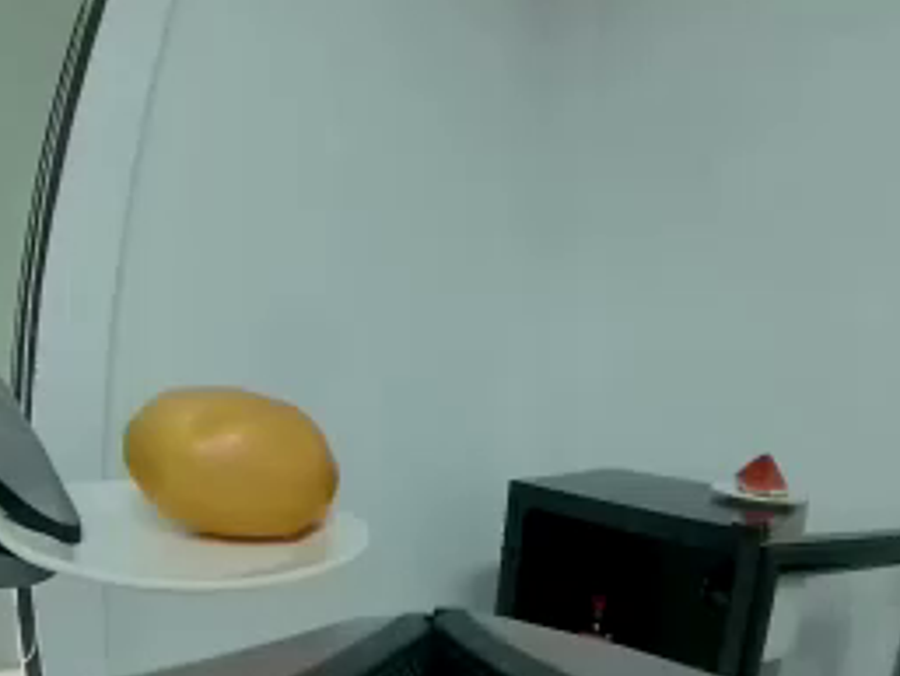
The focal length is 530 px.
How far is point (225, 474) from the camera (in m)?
0.189
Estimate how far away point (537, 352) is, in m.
1.276
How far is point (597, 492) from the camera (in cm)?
76.0
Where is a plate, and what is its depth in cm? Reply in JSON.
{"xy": [190, 551], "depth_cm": 18.6}
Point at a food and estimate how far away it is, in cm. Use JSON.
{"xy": [225, 464], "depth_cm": 18.9}
